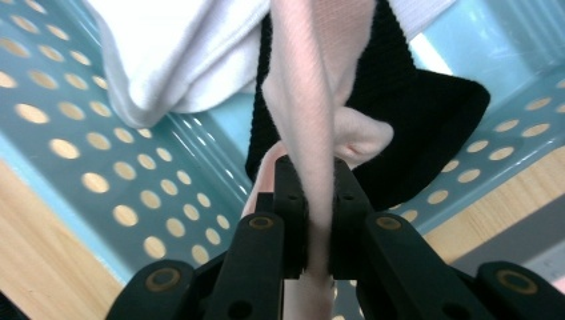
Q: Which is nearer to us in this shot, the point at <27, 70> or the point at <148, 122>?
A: The point at <27, 70>.
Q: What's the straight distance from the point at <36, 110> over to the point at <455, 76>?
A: 17.4 centimetres.
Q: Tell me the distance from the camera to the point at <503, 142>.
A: 12.1 centimetres.
